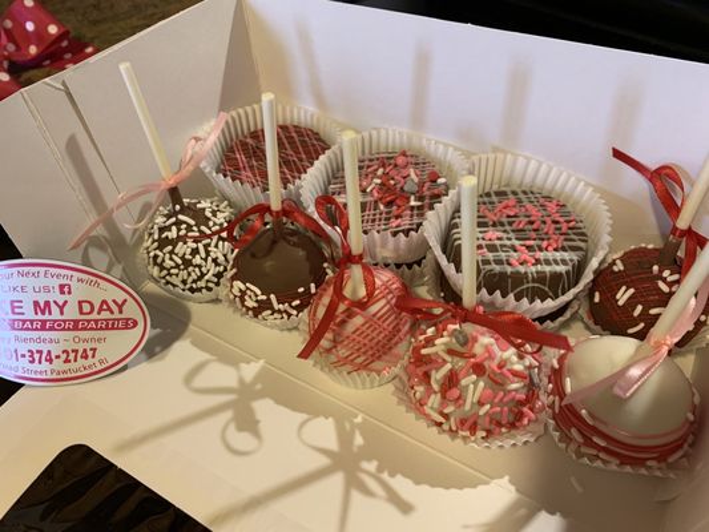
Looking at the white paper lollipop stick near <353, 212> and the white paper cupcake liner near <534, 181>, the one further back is the white paper cupcake liner.
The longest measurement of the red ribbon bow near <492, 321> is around 58mm.
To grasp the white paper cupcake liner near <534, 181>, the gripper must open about 72mm.
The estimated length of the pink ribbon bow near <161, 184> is 81mm.
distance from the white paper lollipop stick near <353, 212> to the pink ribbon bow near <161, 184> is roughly 101mm
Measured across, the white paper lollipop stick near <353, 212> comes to 4mm.
